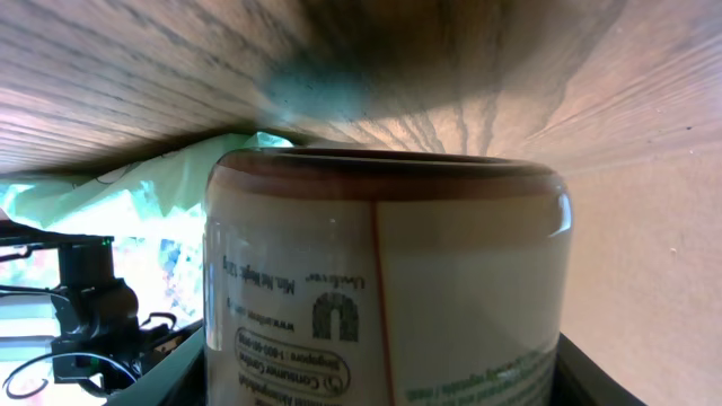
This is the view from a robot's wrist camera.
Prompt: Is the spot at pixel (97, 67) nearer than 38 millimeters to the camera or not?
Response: no

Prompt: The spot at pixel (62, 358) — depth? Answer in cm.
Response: ~47.9 centimeters

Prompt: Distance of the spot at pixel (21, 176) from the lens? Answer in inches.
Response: ~5.2 inches

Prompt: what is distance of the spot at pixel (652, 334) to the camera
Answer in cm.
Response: ~49.7 centimeters

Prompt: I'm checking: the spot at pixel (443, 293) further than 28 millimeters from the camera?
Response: yes

